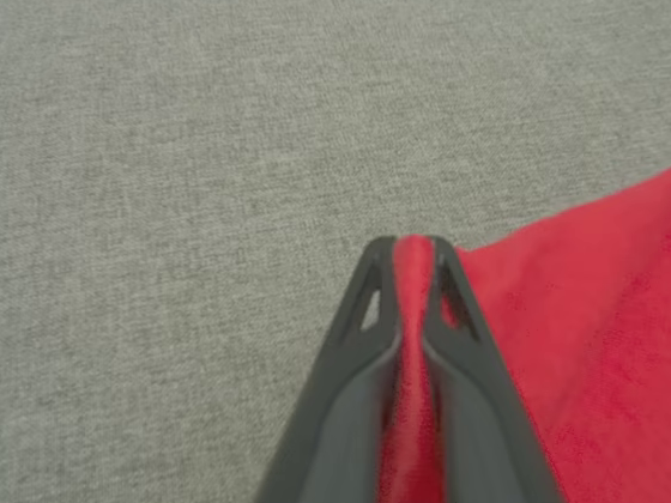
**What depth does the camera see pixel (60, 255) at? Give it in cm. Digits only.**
15.7

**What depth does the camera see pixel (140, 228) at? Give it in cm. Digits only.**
16.2

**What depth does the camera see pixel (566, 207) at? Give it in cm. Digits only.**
16.2

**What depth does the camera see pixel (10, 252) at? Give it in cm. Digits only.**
15.9

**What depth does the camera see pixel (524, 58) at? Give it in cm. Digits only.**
19.8

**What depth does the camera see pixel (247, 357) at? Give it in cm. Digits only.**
14.2

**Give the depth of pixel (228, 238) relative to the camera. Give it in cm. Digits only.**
15.9

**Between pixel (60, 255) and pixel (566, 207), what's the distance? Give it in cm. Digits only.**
13.8

